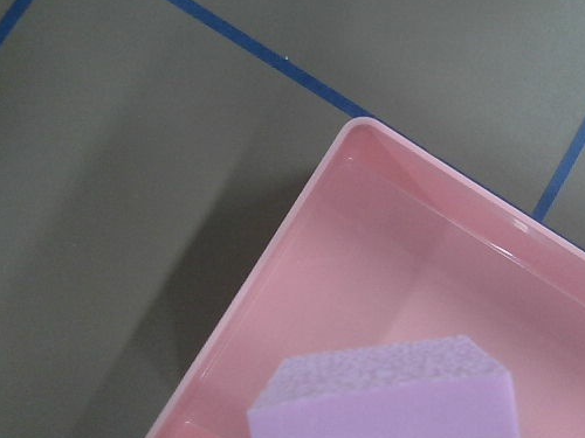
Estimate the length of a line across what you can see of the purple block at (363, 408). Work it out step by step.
True span ≈ 5.8 cm
Edges: (250, 408), (514, 408)
Span in the image = 514 − 250 = 264 px
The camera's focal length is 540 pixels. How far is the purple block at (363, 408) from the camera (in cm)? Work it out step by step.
Depth = focal length × true span / span in the image = 540 × 5.8 / 264 = 11.9 cm
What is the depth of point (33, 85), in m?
0.351
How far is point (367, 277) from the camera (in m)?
0.364
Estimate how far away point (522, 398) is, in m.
0.372
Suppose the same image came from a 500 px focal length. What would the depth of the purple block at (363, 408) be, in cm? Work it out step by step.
Depth = focal length × true span / span in the image = 500 × 5.8 / 264 = 11.0 cm
